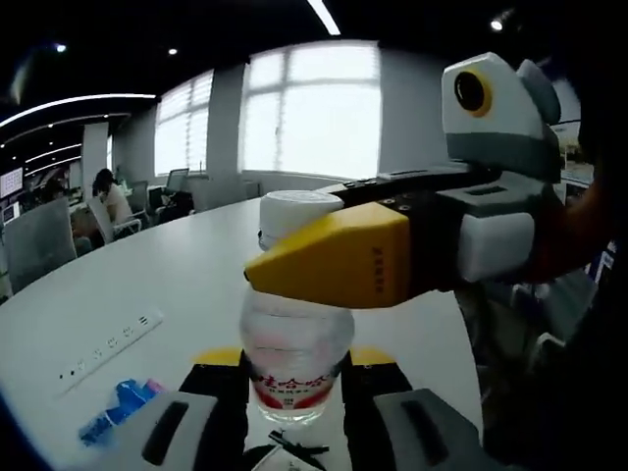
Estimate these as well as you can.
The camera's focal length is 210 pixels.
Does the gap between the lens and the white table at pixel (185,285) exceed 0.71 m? nope
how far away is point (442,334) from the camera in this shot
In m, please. 0.34
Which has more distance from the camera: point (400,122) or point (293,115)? point (293,115)
